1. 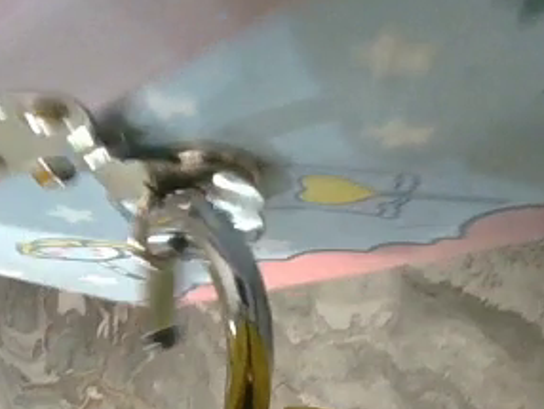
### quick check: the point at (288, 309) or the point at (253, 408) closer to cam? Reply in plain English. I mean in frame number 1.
The point at (253, 408) is closest.

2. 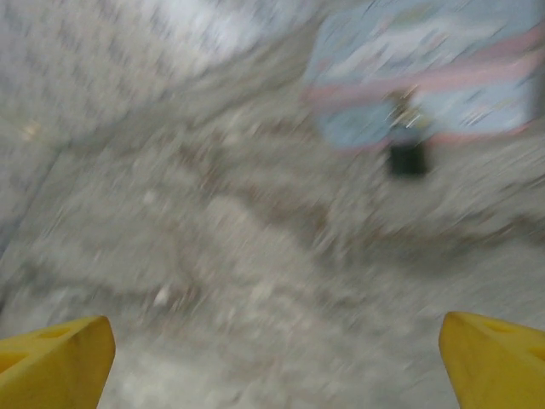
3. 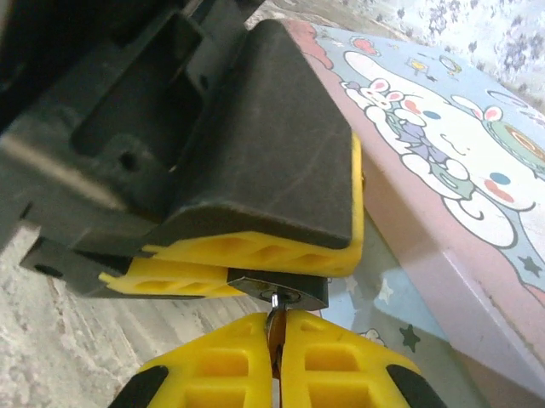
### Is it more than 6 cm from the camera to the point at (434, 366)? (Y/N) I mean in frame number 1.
Y.

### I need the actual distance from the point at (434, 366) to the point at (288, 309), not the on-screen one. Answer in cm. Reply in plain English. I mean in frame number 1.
Looks like 4.2 cm.

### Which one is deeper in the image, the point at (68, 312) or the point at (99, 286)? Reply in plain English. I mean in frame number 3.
The point at (68, 312) is farther.

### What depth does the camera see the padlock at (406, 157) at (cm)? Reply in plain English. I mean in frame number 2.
It's 27.1 cm away.

